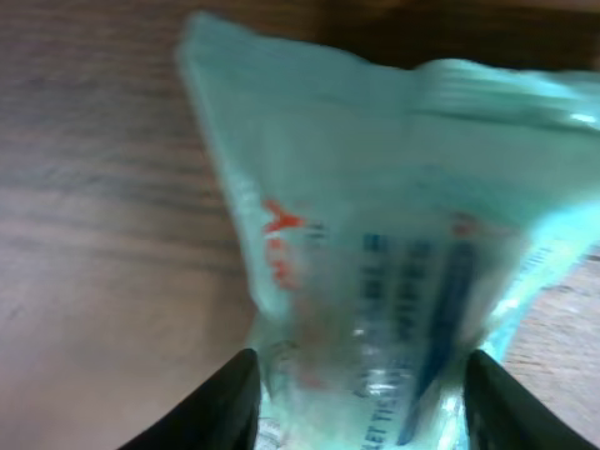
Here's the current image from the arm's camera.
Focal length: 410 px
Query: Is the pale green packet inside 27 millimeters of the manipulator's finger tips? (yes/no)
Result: no
